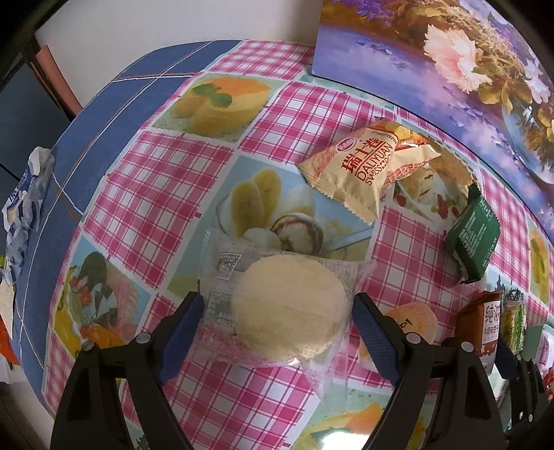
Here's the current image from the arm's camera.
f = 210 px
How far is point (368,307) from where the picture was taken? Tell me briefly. Seen from the camera, point (368,307) lies at a depth of 9.0cm.
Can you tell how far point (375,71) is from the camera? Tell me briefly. From the lens, point (375,71) is about 16.0cm away.
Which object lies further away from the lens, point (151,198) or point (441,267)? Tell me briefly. Between point (151,198) and point (441,267), the greater distance from the camera belongs to point (151,198).
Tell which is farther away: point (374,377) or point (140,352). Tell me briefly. Measured from the camera, the farther of point (374,377) and point (140,352) is point (374,377).
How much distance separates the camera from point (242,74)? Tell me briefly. Point (242,74) has a depth from the camera of 20.3cm.
